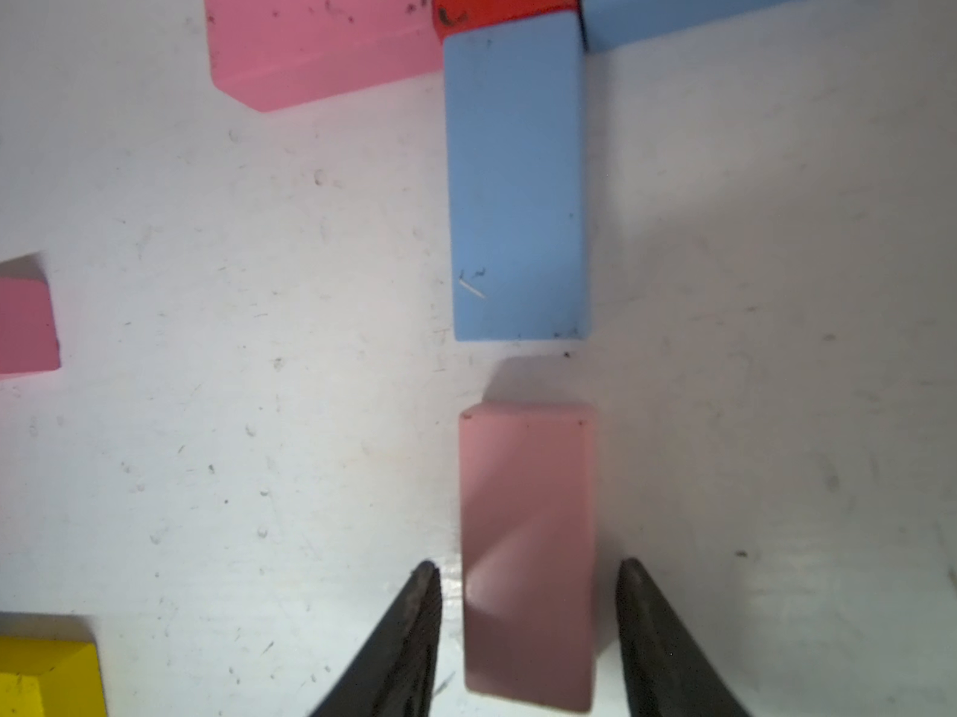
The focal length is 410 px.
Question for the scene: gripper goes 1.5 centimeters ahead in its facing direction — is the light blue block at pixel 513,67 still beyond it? Yes
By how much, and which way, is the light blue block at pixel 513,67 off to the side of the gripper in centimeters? left: 0.4
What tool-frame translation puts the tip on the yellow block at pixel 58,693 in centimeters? left: 15.3, then down: 6.4, then forward: 0.8
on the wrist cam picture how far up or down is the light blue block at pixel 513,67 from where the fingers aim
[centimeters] up: 9.9
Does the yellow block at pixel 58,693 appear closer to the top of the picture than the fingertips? No
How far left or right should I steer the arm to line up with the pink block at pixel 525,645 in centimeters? left: 0.1
